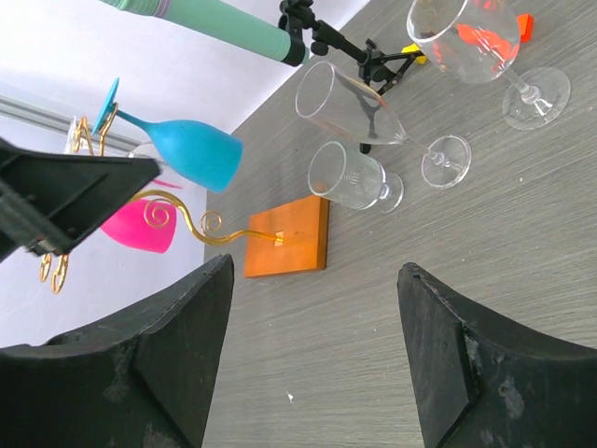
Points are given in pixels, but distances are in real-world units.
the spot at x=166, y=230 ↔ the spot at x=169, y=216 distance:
2.3 cm
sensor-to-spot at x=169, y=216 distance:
65.4 cm
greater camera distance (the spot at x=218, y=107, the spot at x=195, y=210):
The spot at x=195, y=210
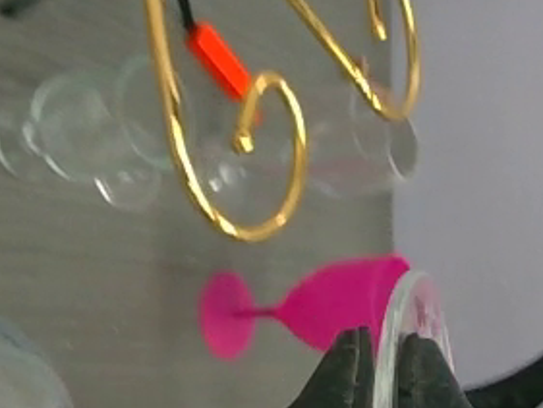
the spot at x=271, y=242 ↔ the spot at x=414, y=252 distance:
29.5 cm
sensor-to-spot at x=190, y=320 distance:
69.9 cm
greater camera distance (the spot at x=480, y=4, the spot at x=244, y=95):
The spot at x=480, y=4
